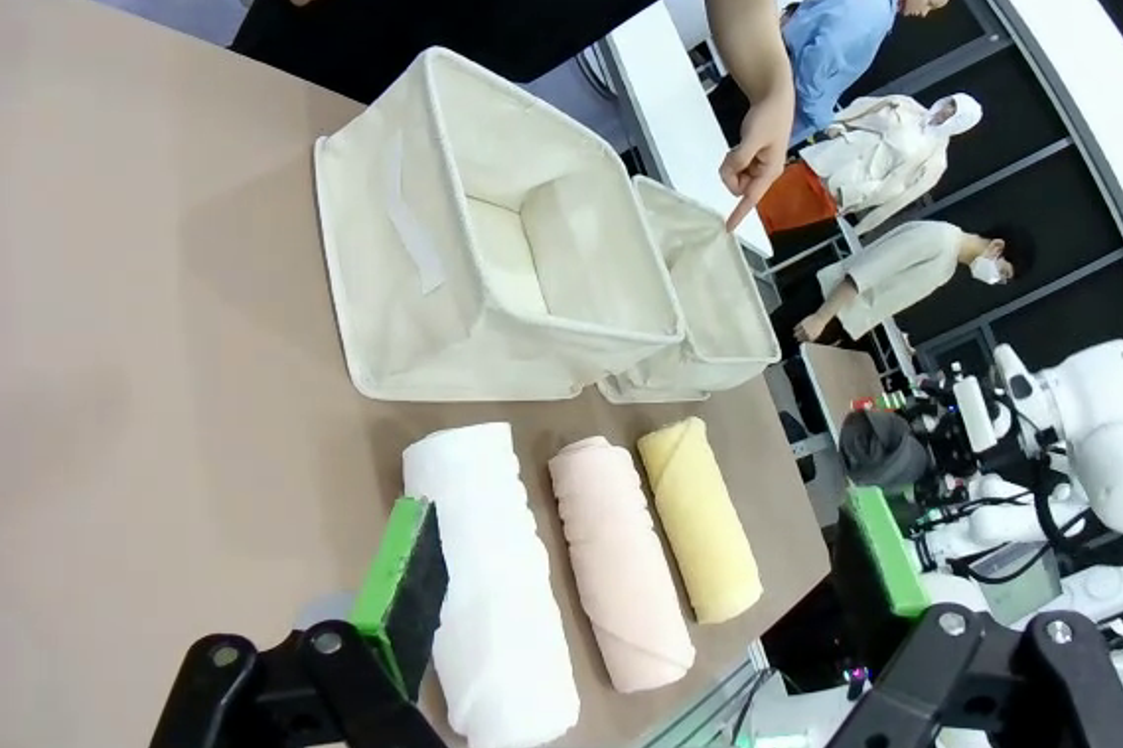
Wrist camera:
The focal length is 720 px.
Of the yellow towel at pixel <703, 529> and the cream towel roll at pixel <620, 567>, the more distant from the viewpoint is the yellow towel.
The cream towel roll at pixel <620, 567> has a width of 7 cm.
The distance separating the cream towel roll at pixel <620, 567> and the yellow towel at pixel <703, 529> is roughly 17 cm.
